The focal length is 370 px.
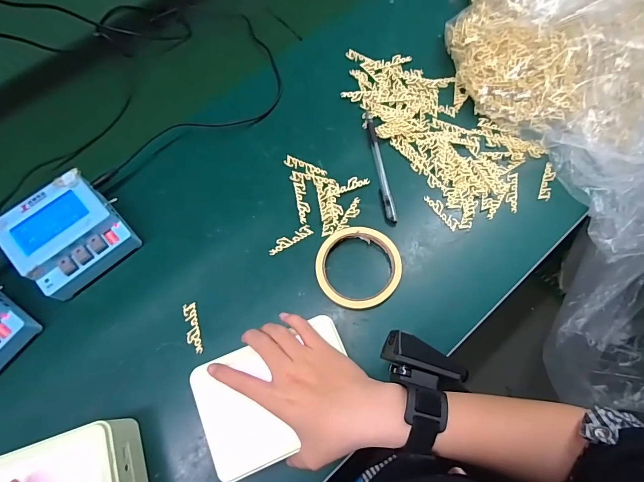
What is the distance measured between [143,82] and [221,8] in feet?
0.554

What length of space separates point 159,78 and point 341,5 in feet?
0.937

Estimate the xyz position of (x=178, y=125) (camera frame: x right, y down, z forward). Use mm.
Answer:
(-181, -147, 511)

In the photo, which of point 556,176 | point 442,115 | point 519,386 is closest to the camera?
point 556,176

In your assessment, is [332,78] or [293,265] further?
[332,78]

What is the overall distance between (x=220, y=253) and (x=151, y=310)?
95 mm

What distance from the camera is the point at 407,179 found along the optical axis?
45.8 cm

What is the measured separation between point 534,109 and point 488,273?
22.5 cm

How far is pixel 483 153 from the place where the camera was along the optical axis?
0.463 metres

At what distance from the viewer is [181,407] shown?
0.388 m

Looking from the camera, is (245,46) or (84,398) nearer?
(84,398)

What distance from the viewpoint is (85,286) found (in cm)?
42.7

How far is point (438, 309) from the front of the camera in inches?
15.93

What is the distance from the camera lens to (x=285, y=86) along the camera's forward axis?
0.531 meters

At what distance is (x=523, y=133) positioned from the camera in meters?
0.467

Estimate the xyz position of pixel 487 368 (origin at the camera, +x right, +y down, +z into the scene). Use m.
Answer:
(0.485, 0.373, 1.008)

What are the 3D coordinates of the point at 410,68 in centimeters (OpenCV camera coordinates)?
(12.5, -23.8, 52.2)

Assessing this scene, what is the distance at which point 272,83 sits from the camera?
53.4 centimetres

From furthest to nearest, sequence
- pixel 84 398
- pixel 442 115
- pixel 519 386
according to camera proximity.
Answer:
1. pixel 519 386
2. pixel 442 115
3. pixel 84 398

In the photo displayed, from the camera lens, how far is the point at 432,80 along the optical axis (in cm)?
51.0

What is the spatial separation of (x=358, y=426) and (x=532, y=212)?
1.073 ft

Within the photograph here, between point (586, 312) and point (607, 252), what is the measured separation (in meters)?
0.167

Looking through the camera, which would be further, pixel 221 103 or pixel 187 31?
pixel 187 31
